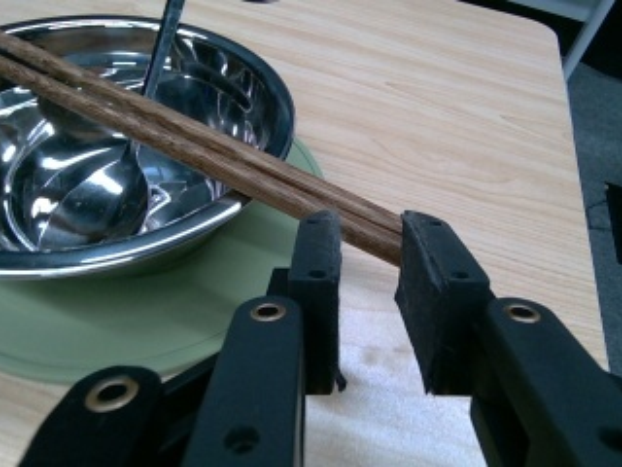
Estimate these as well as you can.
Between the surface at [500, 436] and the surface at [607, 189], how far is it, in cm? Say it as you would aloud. One hundred forty-four centimetres.
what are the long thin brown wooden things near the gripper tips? They're a pair of chopsticks.
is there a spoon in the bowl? Yes, there's a metal spoon in the bowl.
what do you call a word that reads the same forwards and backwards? It's called a palindrome.
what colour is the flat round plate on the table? It's light green.
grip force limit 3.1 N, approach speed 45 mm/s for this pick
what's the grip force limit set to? 3.1 N
